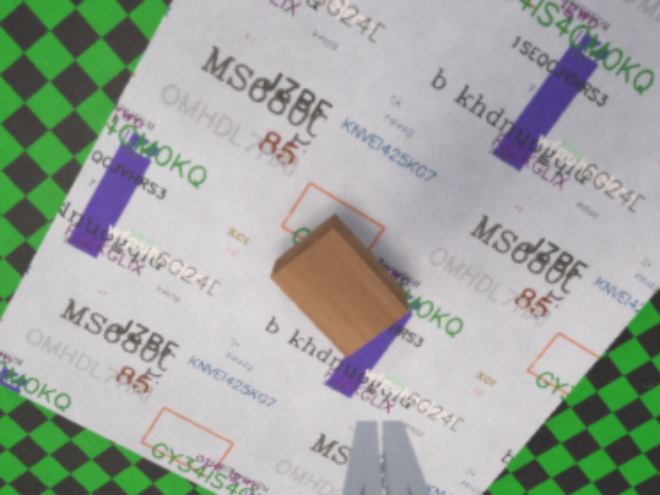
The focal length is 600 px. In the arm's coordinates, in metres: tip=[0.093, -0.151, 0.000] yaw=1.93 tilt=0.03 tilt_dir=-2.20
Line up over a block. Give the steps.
Block: at (340, 287)
Going straight down, the gripper lands at: (373, 327)
Error right in the image ≈ -0.009 m
Error up in the image ≈ 0.012 m
Image right, in the arm's axes = (cos(yaw), sin(yaw)) = (cos(1.93), sin(1.93)) = (-0.352, 0.936)
Image up, in the arm's axes = (-sin(yaw), cos(yaw)) = (-0.936, -0.352)
Move = error right · image right + error up · image up = -0.009 · (-0.352, 0.936) + 0.012 · (-0.936, -0.352) = (-0.008, -0.013) m
Goal = tip + move = (0.093, -0.151) + (-0.008, -0.013) = (0.085, -0.164) m
Length of the move = √((-0.008)² + (-0.013)²) = 0.015 m
Lined up before moving (within 0.02 m)? 0.015 < 0.02, so yes
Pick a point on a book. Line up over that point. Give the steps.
Book: at (430, 92)
Going straight down, the gripper lands at: (373, 327)
Error right in the image ≈ 0.014 m
Error up in the image ≈ 0.062 m
Image right, in the arm's axes = (cos(yaw), sin(yaw)) = (cos(1.93), sin(1.93)) = (-0.352, 0.936)
Image up, in the arm's axes = (-sin(yaw), cos(yaw)) = (-0.936, -0.352)
Move = error right · image right + error up · image up = 0.014 · (-0.352, 0.936) + 0.062 · (-0.936, -0.352) = (-0.063, -0.009) m
Goal = tip + move = (0.093, -0.151) + (-0.063, -0.009) = (0.030, -0.160) m
Length of the move = √((-0.063)² + (-0.009)²) = 0.064 m
Lined up before moving (within 0.02 m)? 0.064 ≥ 0.02, so no
